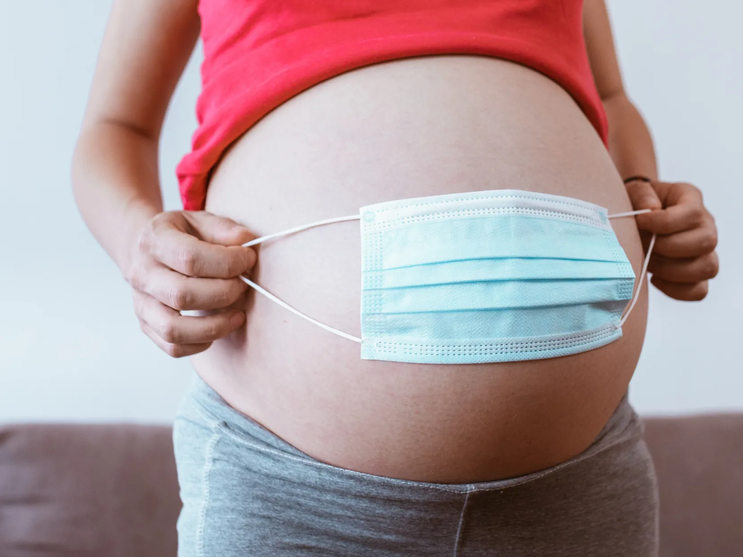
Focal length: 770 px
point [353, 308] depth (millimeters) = 462
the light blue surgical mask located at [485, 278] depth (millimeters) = 460
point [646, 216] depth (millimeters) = 599
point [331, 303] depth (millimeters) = 466
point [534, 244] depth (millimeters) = 474
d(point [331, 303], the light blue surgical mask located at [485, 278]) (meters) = 0.09
